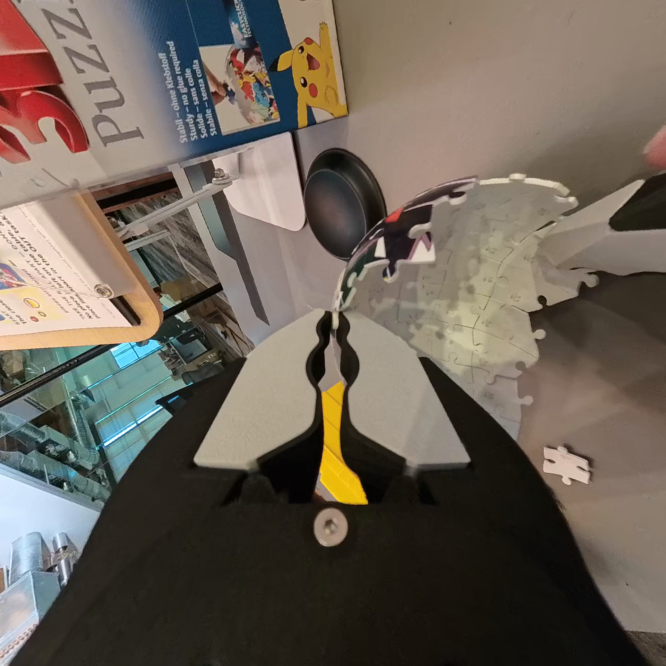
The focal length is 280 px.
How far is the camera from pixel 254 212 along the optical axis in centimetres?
33.7

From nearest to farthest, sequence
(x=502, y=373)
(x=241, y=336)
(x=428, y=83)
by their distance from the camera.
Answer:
1. (x=428, y=83)
2. (x=502, y=373)
3. (x=241, y=336)

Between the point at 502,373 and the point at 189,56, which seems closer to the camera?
the point at 189,56

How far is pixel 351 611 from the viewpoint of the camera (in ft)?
0.132

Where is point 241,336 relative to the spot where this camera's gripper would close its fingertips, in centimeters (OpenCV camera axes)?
(-128.2, 6.1, 376.1)

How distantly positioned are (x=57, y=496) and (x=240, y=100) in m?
4.354

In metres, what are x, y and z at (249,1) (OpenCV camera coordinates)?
(-0.038, -0.152, 0.128)

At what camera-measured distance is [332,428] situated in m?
0.327

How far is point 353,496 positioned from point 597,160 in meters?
0.487

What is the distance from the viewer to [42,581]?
2.595 metres

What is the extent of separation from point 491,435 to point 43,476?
4895mm

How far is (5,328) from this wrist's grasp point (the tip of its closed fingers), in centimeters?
33.1

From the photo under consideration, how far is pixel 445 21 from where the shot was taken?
0.125 meters

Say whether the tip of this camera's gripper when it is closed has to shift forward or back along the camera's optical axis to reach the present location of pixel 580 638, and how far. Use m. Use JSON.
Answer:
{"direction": "back", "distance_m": 0.105}

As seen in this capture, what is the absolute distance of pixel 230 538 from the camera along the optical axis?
0.156 ft

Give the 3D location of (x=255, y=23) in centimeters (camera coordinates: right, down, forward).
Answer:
(-3.7, -14.7, 13.3)

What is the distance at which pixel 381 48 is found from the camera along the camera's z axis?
0.149 metres

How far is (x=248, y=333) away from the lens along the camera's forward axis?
0.708 metres

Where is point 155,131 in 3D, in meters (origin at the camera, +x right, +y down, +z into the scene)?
(-0.077, -0.087, 0.121)

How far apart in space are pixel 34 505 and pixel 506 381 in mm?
4358

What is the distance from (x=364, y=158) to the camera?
0.193 metres

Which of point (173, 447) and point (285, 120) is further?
point (285, 120)

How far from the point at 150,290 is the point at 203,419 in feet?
0.723

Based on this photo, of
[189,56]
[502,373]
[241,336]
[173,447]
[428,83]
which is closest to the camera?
[173,447]

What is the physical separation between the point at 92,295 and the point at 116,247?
41 millimetres

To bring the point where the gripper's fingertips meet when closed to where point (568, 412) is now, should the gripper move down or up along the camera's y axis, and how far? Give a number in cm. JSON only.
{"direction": "down", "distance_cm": 6.4}

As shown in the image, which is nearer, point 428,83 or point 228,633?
point 228,633
